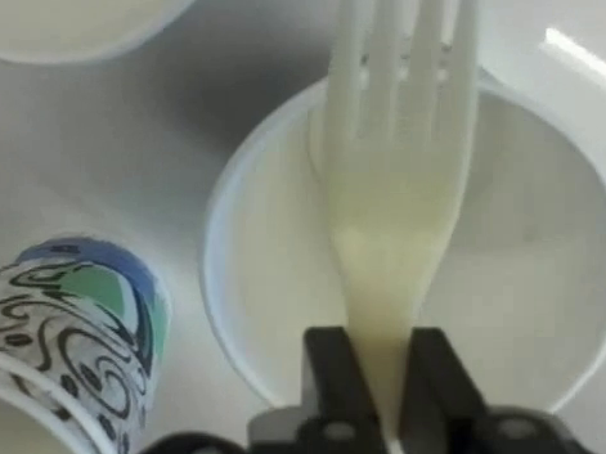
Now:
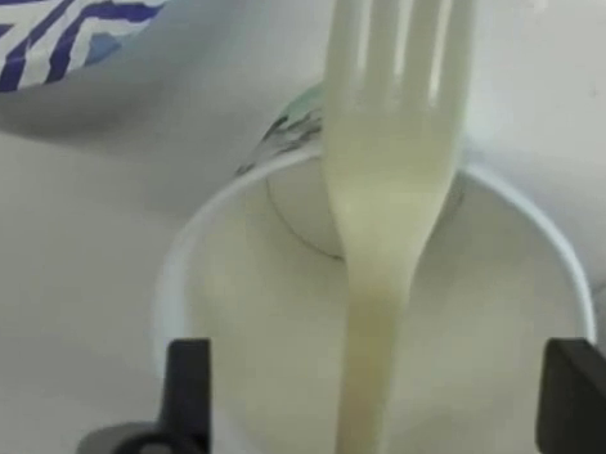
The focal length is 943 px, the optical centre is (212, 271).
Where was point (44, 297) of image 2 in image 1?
out of view
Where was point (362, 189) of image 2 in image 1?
moved
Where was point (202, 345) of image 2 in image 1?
on the gripper
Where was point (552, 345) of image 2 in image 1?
on the gripper
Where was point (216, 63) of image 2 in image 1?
out of view
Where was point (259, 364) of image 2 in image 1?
out of view
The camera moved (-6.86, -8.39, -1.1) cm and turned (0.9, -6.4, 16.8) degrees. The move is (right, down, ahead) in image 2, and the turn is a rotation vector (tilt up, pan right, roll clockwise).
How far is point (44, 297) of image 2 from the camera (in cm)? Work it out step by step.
Same point in image 1: out of view, so can't triangulate
Depth ≈ 32.8 cm
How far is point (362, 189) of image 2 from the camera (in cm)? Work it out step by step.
Same point in image 1: it moved, so can't triangulate
Depth ≈ 16.3 cm
